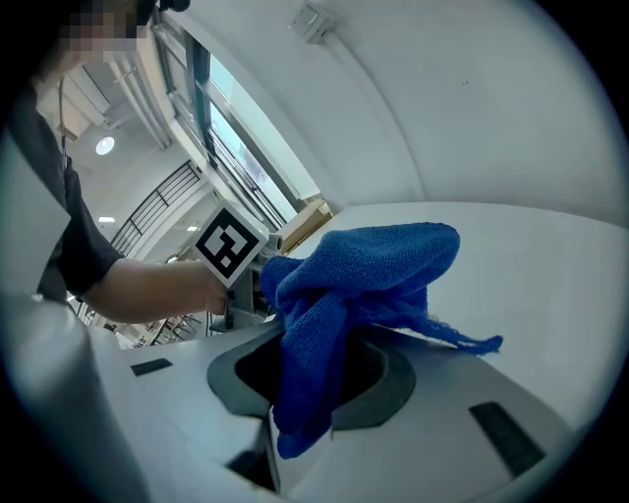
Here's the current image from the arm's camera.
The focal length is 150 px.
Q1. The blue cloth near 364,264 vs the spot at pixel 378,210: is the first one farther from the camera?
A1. No.

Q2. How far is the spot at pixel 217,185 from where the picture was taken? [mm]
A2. 3304 mm, roughly.

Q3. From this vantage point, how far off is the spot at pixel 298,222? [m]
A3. It's 0.648 m away.

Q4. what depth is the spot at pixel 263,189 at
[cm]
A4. The spot at pixel 263,189 sits about 198.7 cm away.

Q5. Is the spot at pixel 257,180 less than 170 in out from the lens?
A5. Yes.

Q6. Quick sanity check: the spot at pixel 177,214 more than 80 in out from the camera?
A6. Yes.

